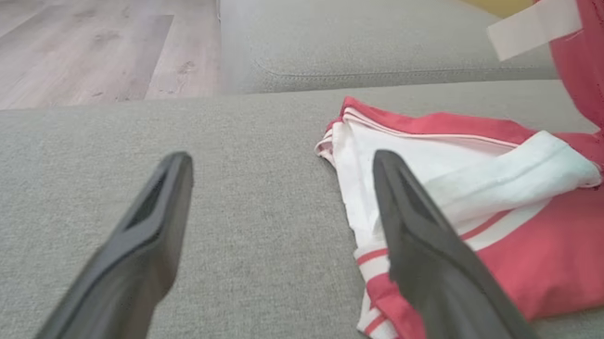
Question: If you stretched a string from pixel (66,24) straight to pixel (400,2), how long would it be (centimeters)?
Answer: 178.2 cm

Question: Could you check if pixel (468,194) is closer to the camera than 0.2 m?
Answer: nope

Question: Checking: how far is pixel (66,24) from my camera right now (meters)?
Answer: 2.048 m

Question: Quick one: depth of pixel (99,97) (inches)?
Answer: 53.1 in

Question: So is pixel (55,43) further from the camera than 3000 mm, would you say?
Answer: nope

